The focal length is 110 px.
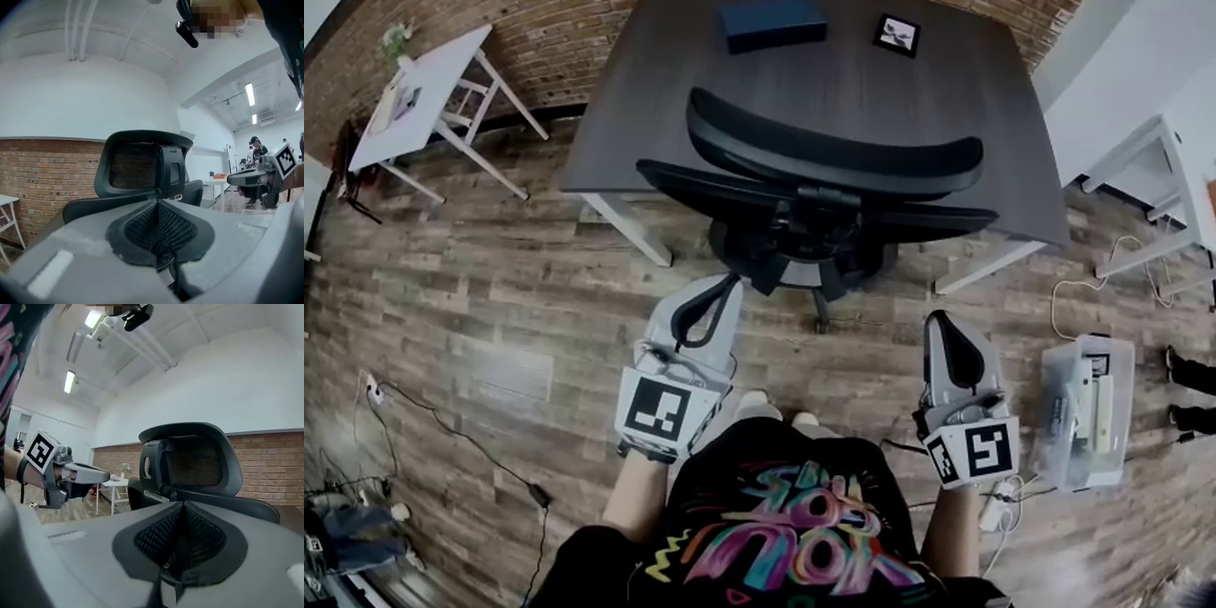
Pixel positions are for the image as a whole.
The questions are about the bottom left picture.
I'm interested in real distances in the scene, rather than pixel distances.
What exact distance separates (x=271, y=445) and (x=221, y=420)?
0.52 m

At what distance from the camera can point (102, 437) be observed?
3.21 meters

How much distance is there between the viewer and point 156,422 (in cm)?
155.0

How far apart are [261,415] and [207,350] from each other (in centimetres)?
126.1

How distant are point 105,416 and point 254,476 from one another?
378.8 centimetres

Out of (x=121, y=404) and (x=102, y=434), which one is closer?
(x=121, y=404)

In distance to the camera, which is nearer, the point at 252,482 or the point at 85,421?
the point at 252,482

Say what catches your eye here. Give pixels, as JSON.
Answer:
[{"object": "headrest", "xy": [193, 460]}]

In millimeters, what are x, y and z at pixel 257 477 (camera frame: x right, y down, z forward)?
(859, 204, 654)

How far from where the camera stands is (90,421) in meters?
3.98

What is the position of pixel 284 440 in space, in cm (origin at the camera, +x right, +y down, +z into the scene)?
(105.5, -10.7, 48.6)

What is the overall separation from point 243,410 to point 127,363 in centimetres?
233.9

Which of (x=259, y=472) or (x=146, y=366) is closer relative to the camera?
(x=259, y=472)

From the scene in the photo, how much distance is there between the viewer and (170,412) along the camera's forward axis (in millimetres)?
1363

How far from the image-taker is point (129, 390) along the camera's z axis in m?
2.47

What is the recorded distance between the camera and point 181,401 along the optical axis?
49.54 inches

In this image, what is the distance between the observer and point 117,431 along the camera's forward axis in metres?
2.47

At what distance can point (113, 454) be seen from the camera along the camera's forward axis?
2694mm
